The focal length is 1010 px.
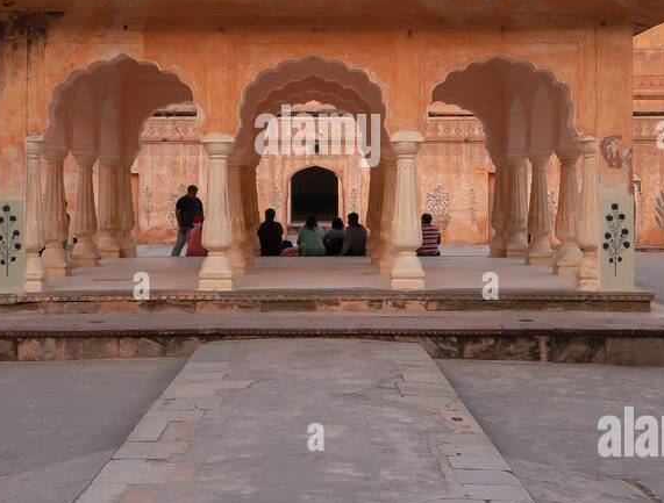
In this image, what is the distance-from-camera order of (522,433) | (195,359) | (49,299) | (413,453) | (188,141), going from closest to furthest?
(413,453) < (522,433) < (195,359) < (49,299) < (188,141)

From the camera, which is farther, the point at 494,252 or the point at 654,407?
the point at 494,252

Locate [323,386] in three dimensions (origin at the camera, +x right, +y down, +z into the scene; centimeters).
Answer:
(-6, 98, 741)

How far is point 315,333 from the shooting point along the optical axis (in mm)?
9950

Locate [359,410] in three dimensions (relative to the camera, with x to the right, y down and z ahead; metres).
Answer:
(0.18, 1.03, 6.59)

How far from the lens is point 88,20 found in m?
11.4

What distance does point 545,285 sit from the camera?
1231 centimetres

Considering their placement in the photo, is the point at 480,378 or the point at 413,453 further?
the point at 480,378

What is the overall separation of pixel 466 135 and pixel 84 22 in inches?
608

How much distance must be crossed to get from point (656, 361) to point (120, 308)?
571cm

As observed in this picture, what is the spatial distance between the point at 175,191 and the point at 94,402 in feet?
58.6

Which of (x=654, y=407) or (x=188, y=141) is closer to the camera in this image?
(x=654, y=407)

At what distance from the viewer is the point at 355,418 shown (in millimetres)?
6356

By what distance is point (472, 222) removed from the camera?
25.7 meters

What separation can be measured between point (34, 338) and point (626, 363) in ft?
18.9

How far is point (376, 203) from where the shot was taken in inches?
639

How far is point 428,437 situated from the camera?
5.90 m

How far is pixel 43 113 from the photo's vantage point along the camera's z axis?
11.4 metres

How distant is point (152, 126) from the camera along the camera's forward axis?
25148 millimetres

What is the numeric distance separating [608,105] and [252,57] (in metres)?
4.18

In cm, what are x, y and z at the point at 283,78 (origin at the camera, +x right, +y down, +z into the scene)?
(-67, -238, 1368)

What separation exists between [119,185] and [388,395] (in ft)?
35.7

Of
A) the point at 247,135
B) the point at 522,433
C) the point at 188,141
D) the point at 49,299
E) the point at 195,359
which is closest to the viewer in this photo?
the point at 522,433
